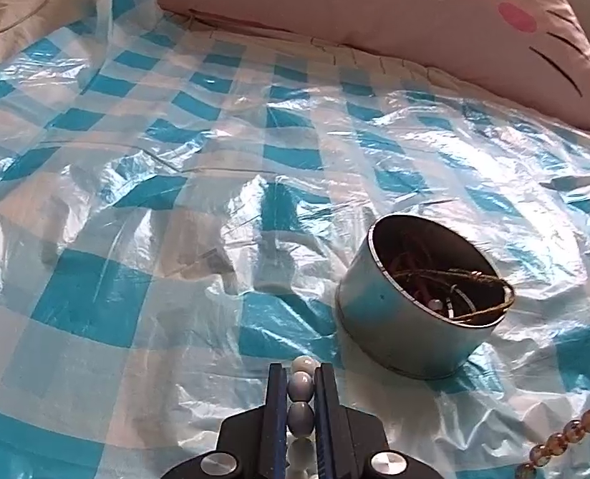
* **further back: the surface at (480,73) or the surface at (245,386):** the surface at (480,73)
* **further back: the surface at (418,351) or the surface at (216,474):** the surface at (418,351)
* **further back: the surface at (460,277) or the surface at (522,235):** the surface at (522,235)
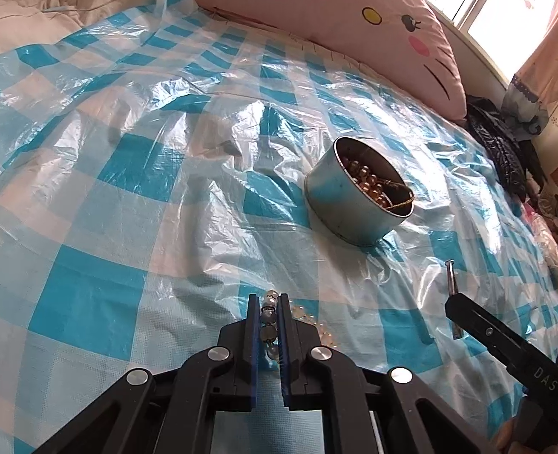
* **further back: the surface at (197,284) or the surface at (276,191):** the surface at (276,191)
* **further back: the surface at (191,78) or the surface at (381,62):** the surface at (381,62)
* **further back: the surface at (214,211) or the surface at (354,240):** the surface at (354,240)
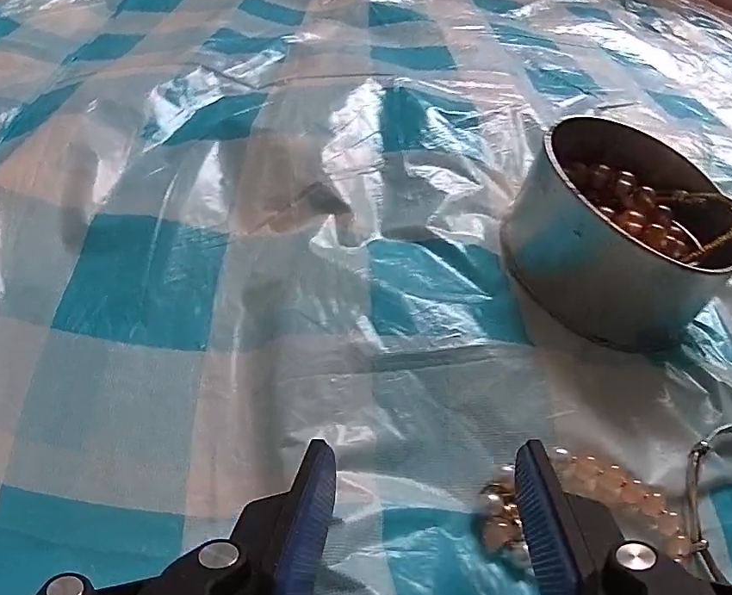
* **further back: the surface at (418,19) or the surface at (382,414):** the surface at (418,19)
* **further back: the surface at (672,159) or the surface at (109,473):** the surface at (672,159)
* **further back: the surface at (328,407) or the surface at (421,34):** the surface at (421,34)
